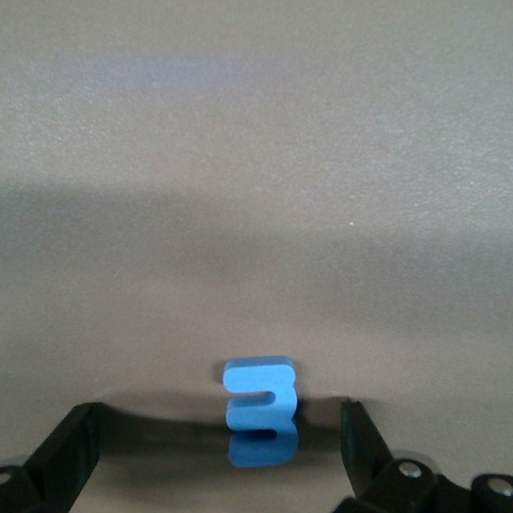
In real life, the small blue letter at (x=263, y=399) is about 1.5 inches long.
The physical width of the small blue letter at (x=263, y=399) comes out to 1.0 inches.
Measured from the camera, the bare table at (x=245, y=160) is 5.3 inches away.
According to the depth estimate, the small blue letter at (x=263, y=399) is 5.6 inches from the camera.
